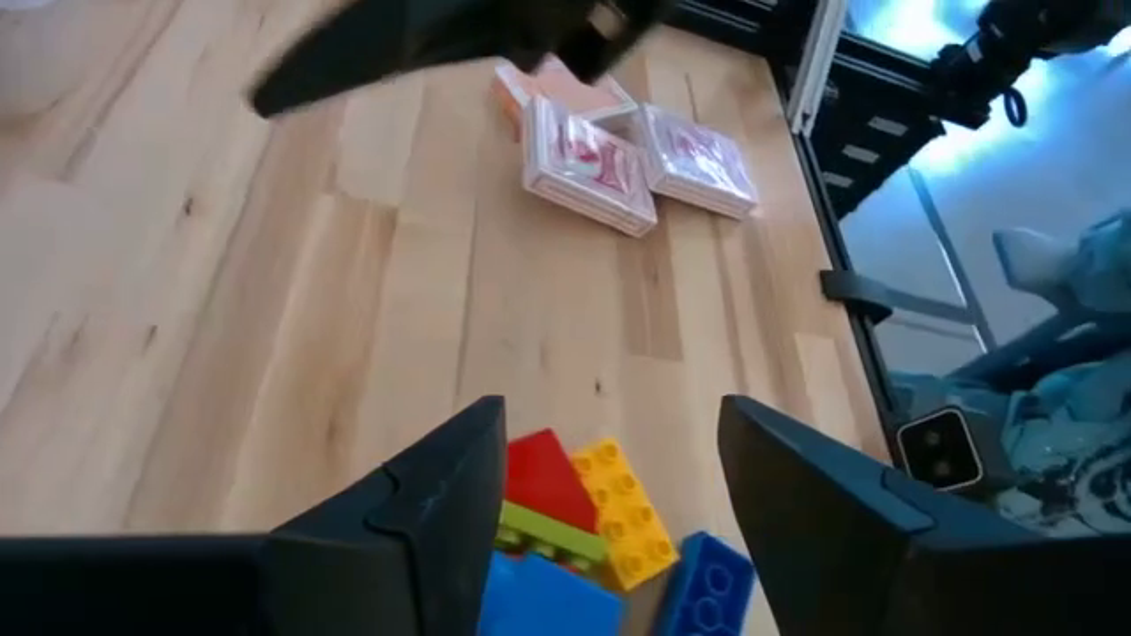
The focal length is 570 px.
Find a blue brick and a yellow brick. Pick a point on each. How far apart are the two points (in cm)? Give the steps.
Blue brick: pixel (713, 576), depth ≈ 26.5 cm
Yellow brick: pixel (642, 553), depth ≈ 25.6 cm
Offset across the image ≈ 3.7 cm
Depth offset = 26.5 - 25.6 = 0.9 cm
Total distance = sqrt(offset across the image^2 + depth offset^2) = sqrt(3.7^2 + 0.9^2) = 3.8 cm
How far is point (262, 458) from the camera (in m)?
0.244
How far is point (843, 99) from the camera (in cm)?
60.4
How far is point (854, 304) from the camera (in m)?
0.417
